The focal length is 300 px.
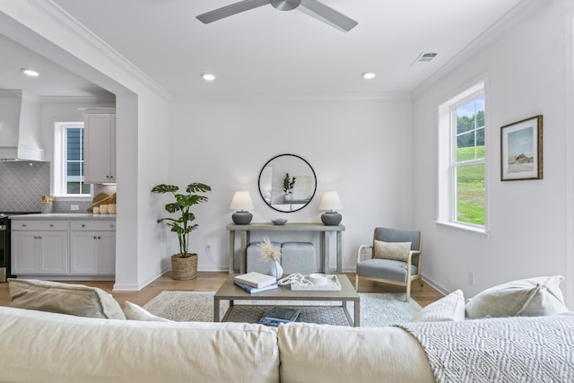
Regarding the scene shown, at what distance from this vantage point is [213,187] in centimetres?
455

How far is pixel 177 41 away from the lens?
2840 millimetres

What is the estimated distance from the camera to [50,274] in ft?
13.1

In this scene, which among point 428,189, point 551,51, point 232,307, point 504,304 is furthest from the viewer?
point 428,189

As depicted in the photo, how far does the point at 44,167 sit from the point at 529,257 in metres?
6.12

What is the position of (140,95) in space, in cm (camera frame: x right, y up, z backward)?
(-182, 119, -370)

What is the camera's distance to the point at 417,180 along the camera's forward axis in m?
4.34

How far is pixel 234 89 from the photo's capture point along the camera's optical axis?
4.22 metres

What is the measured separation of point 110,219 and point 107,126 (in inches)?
50.9

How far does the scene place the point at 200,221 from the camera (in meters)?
4.55

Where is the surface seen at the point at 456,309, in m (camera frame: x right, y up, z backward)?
(0.69, -0.48, -1.21)

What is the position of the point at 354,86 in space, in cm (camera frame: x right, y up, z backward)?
(94, 145, -411)

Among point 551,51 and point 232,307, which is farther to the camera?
point 232,307

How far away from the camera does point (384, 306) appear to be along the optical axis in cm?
313

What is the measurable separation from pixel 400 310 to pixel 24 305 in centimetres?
297

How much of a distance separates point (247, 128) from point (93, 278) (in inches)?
117

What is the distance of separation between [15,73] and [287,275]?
13.4ft

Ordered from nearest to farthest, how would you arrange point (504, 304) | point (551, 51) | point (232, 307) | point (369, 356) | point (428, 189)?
point (369, 356) < point (504, 304) < point (551, 51) < point (232, 307) < point (428, 189)

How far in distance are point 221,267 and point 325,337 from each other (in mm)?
3889

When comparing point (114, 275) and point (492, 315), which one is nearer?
point (492, 315)

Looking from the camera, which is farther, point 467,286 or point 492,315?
point 467,286

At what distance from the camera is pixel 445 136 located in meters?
3.68

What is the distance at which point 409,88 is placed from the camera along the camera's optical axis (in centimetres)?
417
